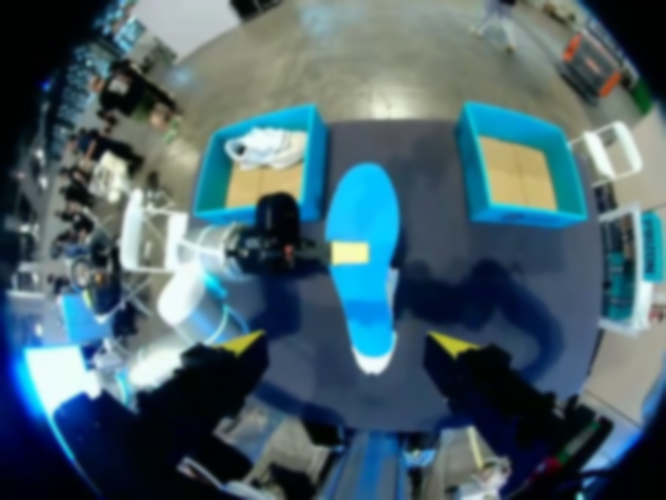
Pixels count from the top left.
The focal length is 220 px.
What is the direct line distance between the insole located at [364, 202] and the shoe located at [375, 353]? about 8.1 in
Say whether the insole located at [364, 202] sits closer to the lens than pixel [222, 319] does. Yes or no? yes
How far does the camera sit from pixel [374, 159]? about 23.0 in
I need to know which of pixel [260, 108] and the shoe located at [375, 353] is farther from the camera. pixel [260, 108]
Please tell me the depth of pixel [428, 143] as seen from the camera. about 21.9 in
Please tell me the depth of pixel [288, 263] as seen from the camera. about 10.2 in
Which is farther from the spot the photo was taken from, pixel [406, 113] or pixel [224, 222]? pixel [406, 113]
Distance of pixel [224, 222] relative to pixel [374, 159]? about 20.1 in
